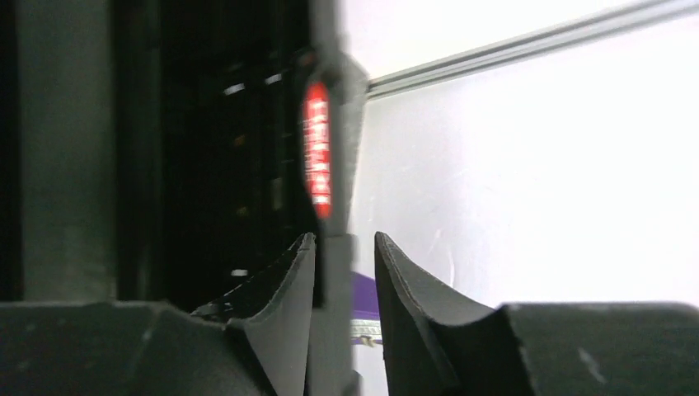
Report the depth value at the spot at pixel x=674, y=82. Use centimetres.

Approx. 43.9 cm.

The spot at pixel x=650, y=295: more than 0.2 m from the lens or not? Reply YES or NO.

YES.

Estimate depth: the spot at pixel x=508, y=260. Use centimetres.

Approx. 49.4 cm.

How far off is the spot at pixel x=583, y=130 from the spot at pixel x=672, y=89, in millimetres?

Approx. 101 mm.

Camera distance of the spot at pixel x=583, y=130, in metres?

Approx. 0.485 m.

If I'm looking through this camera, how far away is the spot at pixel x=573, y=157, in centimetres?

Approx. 48.3 cm.

